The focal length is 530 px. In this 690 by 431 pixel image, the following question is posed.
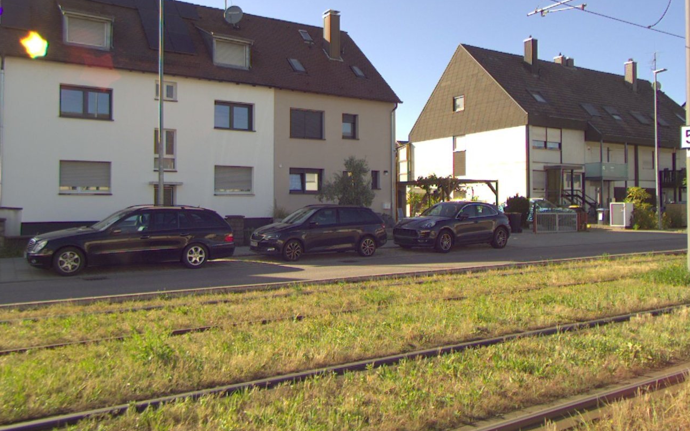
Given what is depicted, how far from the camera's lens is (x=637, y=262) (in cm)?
1197

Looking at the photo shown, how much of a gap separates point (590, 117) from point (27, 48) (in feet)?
114

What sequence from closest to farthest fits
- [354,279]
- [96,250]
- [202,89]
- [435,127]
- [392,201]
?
1. [354,279]
2. [96,250]
3. [202,89]
4. [392,201]
5. [435,127]

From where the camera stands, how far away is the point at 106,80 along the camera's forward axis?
66.1 feet

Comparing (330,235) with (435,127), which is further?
(435,127)

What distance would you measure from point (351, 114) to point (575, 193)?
18.9m

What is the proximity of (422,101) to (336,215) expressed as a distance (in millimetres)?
28653

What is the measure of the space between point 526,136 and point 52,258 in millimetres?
30134

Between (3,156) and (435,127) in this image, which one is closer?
(3,156)

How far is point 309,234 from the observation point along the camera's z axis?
48.5ft

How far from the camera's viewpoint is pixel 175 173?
71.8ft

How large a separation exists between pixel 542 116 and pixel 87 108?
27471 mm

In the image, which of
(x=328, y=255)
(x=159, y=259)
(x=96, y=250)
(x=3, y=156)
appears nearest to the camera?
(x=96, y=250)

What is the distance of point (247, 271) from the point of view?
11.4 m

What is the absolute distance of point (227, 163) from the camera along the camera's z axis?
23480mm

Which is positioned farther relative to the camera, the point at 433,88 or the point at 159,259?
the point at 433,88

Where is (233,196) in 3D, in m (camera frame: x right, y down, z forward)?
(-5.05, -0.84, 23.37)

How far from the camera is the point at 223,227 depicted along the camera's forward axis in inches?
519

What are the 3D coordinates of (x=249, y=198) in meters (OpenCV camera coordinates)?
(-4.37, -0.75, 23.83)

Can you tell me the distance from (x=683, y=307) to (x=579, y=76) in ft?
136

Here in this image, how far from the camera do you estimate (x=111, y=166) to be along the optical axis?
66.8 feet

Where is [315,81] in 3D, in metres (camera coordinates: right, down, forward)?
(-1.46, -6.36, 25.62)

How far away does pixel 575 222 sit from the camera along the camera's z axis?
27.6 m
